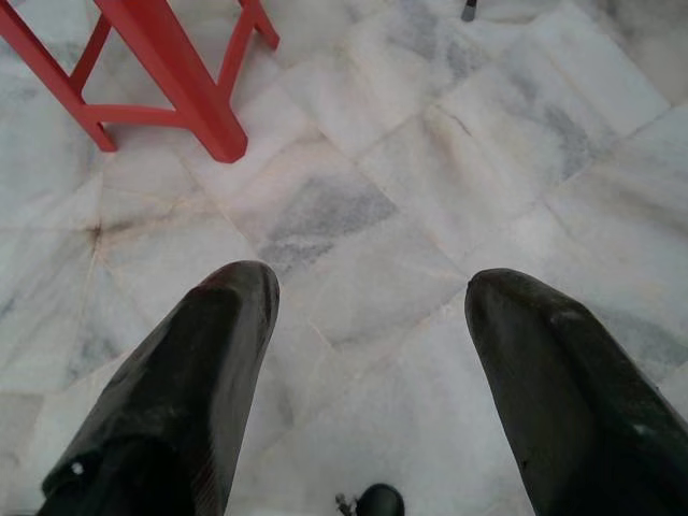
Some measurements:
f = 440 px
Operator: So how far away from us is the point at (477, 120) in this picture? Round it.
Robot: 83 centimetres from the camera.
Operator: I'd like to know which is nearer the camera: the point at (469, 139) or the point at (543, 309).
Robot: Looks like the point at (543, 309).
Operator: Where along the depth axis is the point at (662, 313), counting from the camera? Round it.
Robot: Close to 67 centimetres.
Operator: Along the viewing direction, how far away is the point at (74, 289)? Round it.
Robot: Somewhere near 83 centimetres.
